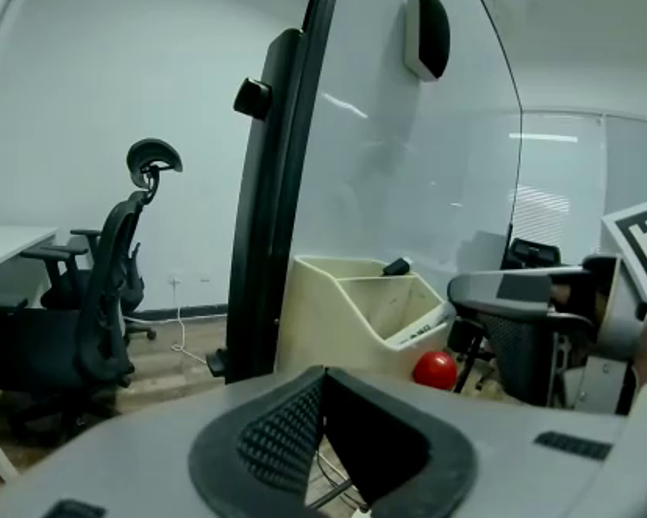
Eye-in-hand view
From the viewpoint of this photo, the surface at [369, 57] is 18.5 centimetres away.
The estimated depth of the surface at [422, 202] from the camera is 30.5 centimetres.
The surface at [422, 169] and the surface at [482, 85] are 36.8 centimetres apart.
